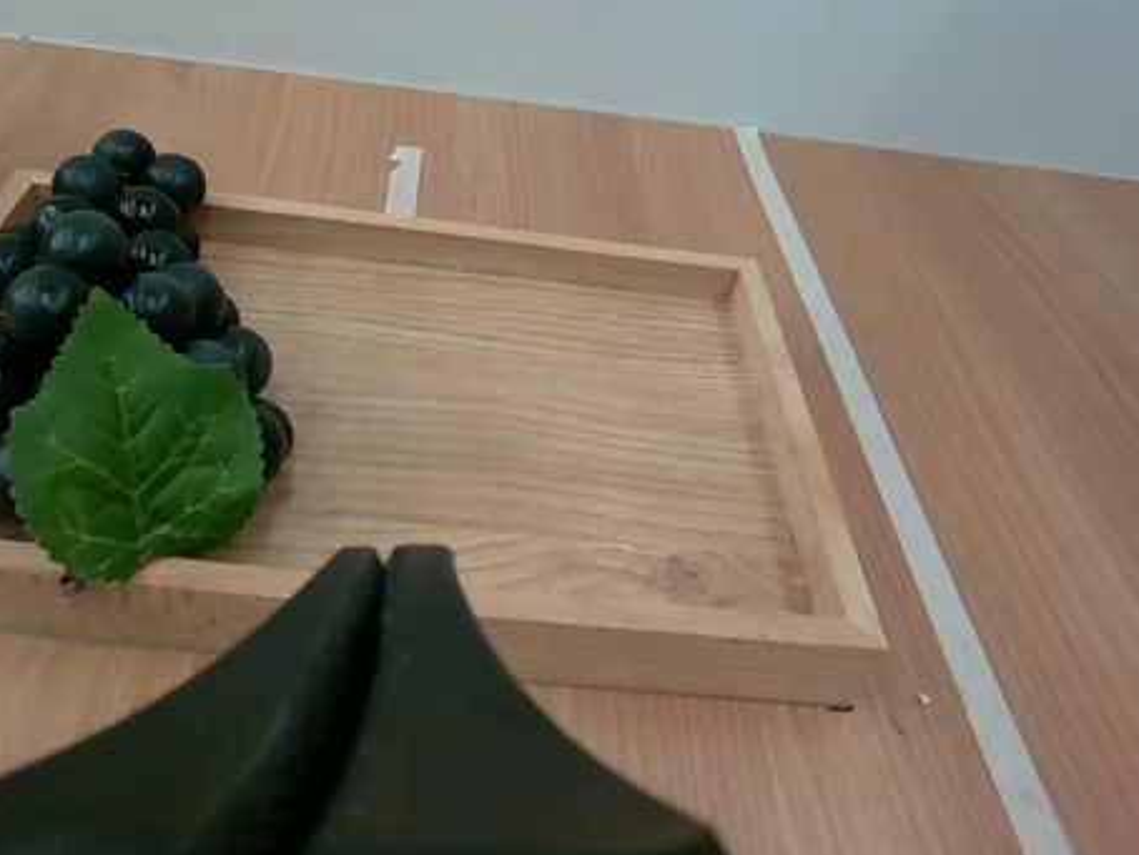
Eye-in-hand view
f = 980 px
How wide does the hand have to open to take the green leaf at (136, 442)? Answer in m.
0.054

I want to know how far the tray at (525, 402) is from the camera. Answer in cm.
29.7

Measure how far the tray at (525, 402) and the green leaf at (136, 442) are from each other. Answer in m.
0.122

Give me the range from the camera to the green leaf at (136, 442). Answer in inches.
8.4

